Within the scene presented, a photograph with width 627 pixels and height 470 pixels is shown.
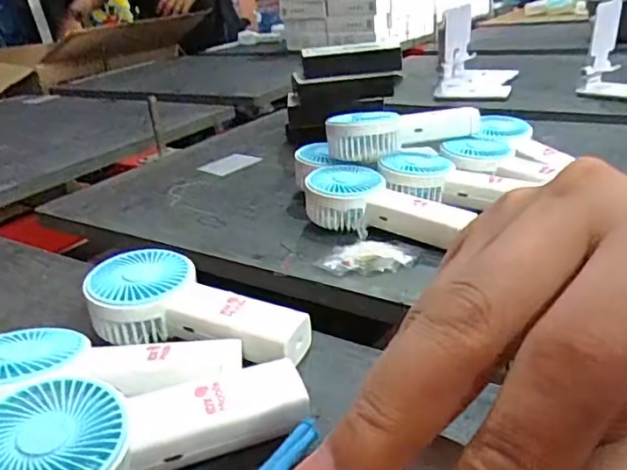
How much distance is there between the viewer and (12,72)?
1453mm

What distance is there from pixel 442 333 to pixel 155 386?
0.172 metres

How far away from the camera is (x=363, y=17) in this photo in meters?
1.365

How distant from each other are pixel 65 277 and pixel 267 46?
59.18 inches

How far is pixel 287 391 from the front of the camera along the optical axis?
247 mm

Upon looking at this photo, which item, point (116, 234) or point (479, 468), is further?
point (116, 234)

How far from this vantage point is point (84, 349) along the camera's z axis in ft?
0.901

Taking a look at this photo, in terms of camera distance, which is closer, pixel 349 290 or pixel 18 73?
pixel 349 290

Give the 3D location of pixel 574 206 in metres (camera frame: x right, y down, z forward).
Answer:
(0.061, -0.007, 0.126)

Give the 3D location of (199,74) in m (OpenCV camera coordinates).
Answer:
(-0.314, -0.444, 1.494)

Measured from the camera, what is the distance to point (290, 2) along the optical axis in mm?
1485

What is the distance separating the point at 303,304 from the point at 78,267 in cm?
18.6

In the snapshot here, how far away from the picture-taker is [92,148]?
75.3cm

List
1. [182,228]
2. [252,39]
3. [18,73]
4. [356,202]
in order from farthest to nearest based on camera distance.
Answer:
[252,39] > [18,73] > [182,228] > [356,202]

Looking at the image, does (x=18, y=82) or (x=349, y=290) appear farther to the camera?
(x=18, y=82)

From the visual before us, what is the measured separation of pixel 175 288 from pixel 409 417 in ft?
0.776

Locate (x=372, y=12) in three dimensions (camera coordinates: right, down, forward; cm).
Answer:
(14.7, -55.2, 134.3)

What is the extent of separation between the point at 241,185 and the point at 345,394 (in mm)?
324

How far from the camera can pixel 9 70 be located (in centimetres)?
147.3

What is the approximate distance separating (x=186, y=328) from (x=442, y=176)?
0.793 feet

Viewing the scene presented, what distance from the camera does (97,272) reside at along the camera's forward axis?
1.086ft

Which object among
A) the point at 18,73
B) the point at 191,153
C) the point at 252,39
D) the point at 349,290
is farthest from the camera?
the point at 252,39

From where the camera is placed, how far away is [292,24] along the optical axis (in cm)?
152.5
